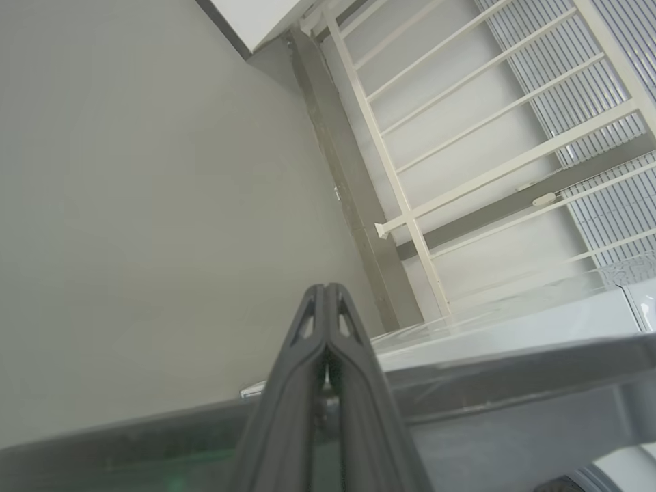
Tell me how far it is between the point at [100, 335] and the point at [46, 98]. I need it in cm.
49.5 centimetres
Judging from the image, how far is the point at [626, 234] from the point at [108, 59] in cm?
167.6 centimetres
Estimate depth: the point at [108, 59]. I need it in cm.
83.4 centimetres
Give me the depth of the point at [564, 192]. I need it in cm.
123.5 centimetres
camera to the point at [100, 335] distance pls
I need it in cm.
58.9 centimetres
does the point at [5, 334] sit closer to the lens than the point at [626, 234] does
Yes
